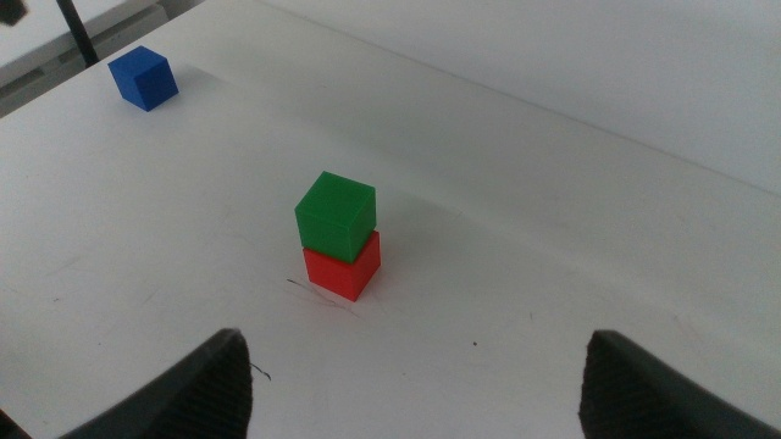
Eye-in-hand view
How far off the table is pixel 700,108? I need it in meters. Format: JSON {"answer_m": 0.064}
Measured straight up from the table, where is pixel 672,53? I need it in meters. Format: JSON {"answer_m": 0.114}
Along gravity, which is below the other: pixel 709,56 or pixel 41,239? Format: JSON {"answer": "pixel 41,239"}
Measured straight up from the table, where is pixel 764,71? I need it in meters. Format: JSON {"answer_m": 0.125}
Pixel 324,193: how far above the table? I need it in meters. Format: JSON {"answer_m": 0.106}
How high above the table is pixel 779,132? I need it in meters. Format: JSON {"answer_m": 0.068}
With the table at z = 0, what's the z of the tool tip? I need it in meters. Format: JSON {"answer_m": 0.337}
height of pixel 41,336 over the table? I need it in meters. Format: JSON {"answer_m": 0.000}
